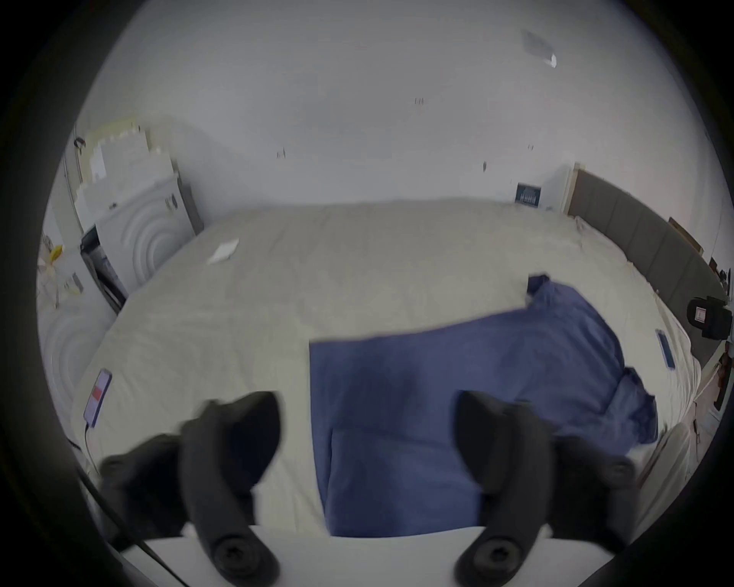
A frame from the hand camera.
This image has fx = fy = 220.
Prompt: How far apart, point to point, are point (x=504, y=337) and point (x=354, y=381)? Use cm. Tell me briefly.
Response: The straight-line distance between point (x=504, y=337) and point (x=354, y=381) is 27.2cm.

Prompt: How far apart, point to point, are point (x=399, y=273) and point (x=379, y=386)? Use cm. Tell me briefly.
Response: The straight-line distance between point (x=399, y=273) and point (x=379, y=386) is 27.2cm.

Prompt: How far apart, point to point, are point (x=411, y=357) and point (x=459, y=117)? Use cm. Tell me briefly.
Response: The straight-line distance between point (x=411, y=357) and point (x=459, y=117) is 102.5cm.

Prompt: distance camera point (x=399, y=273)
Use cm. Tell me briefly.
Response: Along the camera's viewing axis, point (x=399, y=273) is 48.7cm out.

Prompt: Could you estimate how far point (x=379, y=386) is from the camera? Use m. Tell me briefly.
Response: The distance from the camera to point (x=379, y=386) is 0.292m.

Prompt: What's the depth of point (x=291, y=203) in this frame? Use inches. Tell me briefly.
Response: The estimated depth of point (x=291, y=203) from the camera is 39.4in.

